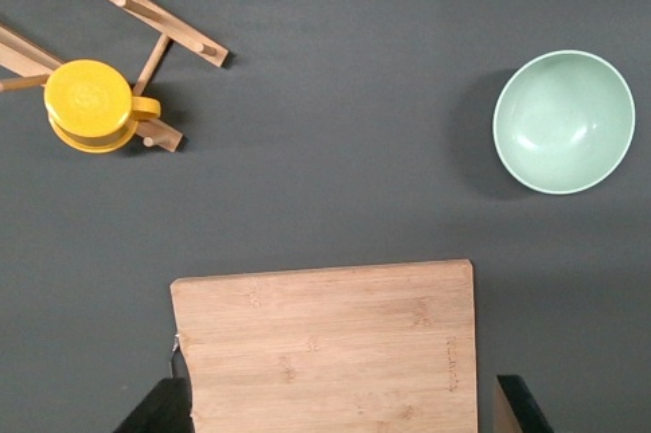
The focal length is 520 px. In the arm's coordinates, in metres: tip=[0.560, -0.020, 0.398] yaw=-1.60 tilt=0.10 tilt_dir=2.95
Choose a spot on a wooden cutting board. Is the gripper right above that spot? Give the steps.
Wooden cutting board: pixel (338, 365)
Spot straight below the gripper: (372, 201)
Gap right in the image ≈ -0.043 m
Gap up in the image ≈ -0.184 m
Image right, in the arm's axes = (cos(yaw), sin(yaw)) = (cos(-1.60), sin(-1.60)) = (-0.029, -1.000)
Image up, in the arm's axes = (-sin(yaw), cos(yaw)) = (1.000, -0.029)
Move = gap right * image right + gap up * image up = -0.043 * (-0.029, -1.000) + (-0.184) * (1.000, -0.029) = (-0.183, 0.048) m
Target = tip + move = (0.560, -0.020) + (-0.183, 0.048) = (0.377, 0.028) m
Distance to move = sqrt((-0.183)^2 + 0.048^2) = 0.189 m
Lined up (within 0.02 m)? 0.189 >= 0.02, so no
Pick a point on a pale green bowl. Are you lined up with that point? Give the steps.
Pale green bowl: pixel (565, 112)
Spot straight below the gripper: (372, 201)
Gap right in the image ≈ 0.197 m
Gap up in the image ≈ 0.090 m
Image right, in the arm's axes = (cos(yaw), sin(yaw)) = (cos(-1.60), sin(-1.60)) = (-0.029, -1.000)
Image up, in the arm's axes = (-sin(yaw), cos(yaw)) = (1.000, -0.029)
Move = gap right * image right + gap up * image up = 0.197 * (-0.029, -1.000) + 0.090 * (1.000, -0.029) = (0.084, -0.200) m
Target = tip + move = (0.560, -0.020) + (0.084, -0.200) = (0.644, -0.220) m
Distance to move = sqrt(0.084^2 + (-0.200)^2) = 0.217 m
Lined up (within 0.02 m)? 0.217 >= 0.02, so no
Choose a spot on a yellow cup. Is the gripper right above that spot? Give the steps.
Yellow cup: pixel (93, 106)
Spot straight below the gripper: (372, 201)
Gap right in the image ≈ -0.231 m
Gap up in the image ≈ 0.104 m
Image right, in the arm's axes = (cos(yaw), sin(yaw)) = (cos(-1.60), sin(-1.60)) = (-0.029, -1.000)
Image up, in the arm's axes = (-sin(yaw), cos(yaw)) = (1.000, -0.029)
Move = gap right * image right + gap up * image up = -0.231 * (-0.029, -1.000) + 0.104 * (1.000, -0.029) = (0.111, 0.228) m
Target = tip + move = (0.560, -0.020) + (0.111, 0.228) = (0.671, 0.208) m
Distance to move = sqrt(0.111^2 + 0.228^2) = 0.254 m
Lined up (within 0.02 m)? 0.254 >= 0.02, so no
